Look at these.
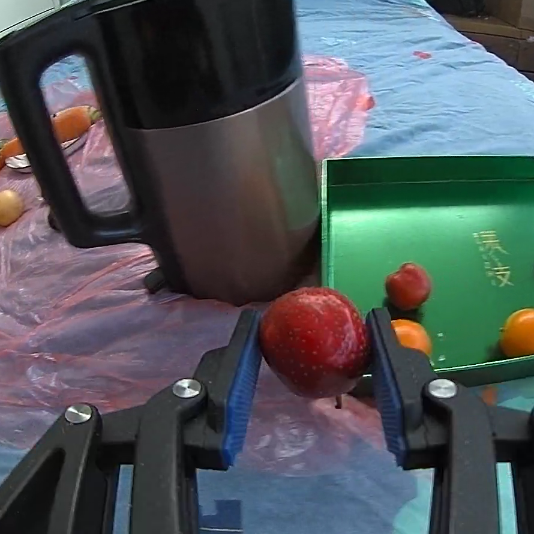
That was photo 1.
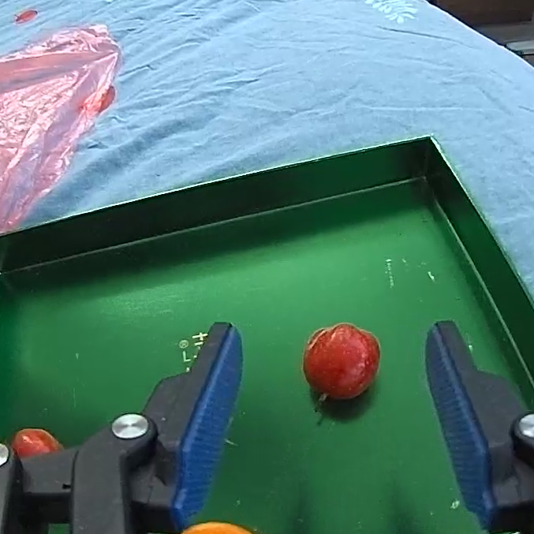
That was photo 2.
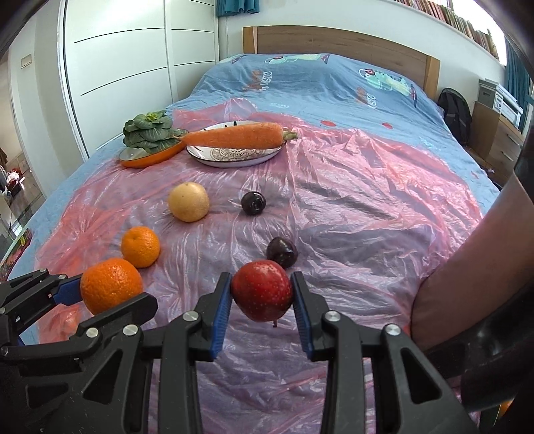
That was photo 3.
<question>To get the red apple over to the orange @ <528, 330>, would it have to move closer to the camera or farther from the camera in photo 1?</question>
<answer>farther</answer>
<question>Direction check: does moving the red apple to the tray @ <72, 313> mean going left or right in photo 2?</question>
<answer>left</answer>
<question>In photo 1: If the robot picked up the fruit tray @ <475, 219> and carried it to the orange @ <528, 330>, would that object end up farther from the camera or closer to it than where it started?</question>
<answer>closer</answer>
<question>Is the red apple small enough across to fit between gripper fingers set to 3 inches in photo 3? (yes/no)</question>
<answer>yes</answer>
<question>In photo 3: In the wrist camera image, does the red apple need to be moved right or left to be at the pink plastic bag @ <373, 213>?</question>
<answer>right</answer>
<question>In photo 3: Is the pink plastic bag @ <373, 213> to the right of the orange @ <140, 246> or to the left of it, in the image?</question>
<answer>right</answer>
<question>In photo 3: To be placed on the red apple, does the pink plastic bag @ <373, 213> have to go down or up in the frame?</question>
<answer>down</answer>
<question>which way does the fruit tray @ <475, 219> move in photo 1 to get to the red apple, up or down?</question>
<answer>down</answer>
